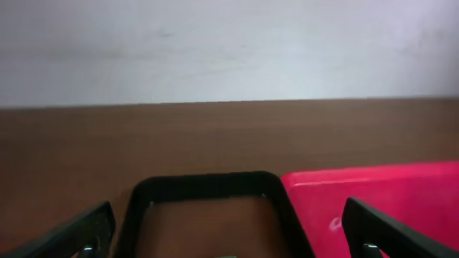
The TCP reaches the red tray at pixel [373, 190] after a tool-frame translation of 22.0 centimeters right, 16.7 centimeters down and 20.7 centimeters forward.
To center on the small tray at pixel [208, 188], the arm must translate left.
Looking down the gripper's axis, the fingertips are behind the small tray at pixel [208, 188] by 17.9 centimeters.
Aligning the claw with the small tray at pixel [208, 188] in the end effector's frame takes 2.9 centimeters left and 13.9 centimeters down.
